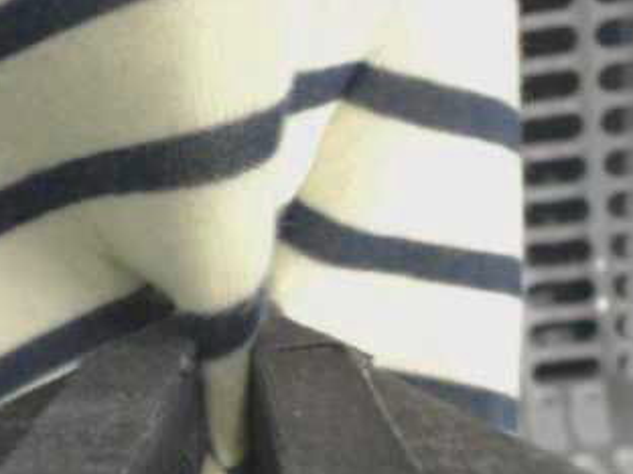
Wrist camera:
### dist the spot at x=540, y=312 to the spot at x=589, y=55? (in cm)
8.7 cm

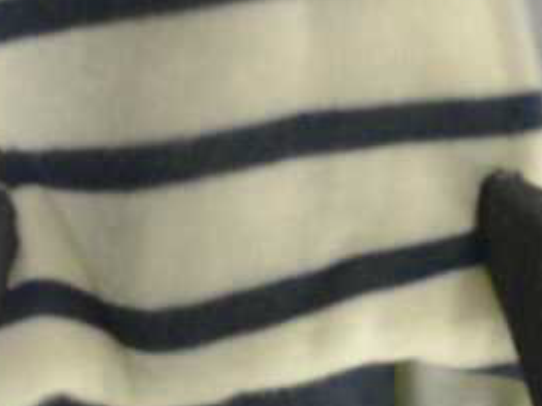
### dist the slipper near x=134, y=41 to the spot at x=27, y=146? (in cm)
1.9 cm

